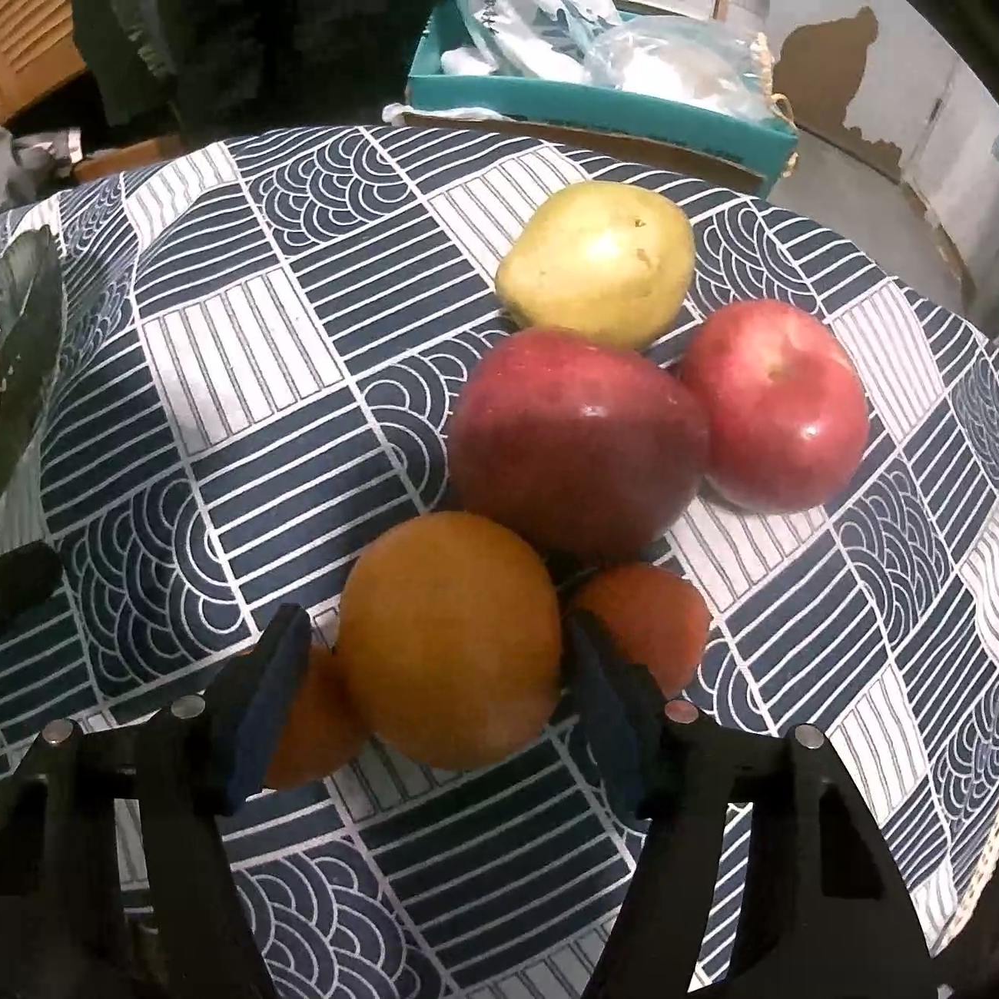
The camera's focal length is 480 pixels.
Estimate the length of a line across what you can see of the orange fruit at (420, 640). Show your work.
True span ≈ 4.8 cm
Edges: (338, 640), (560, 640)
Span in the image = 560 - 338 = 222 px
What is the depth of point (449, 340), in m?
0.180
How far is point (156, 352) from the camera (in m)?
0.174
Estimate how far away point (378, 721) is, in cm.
9.5
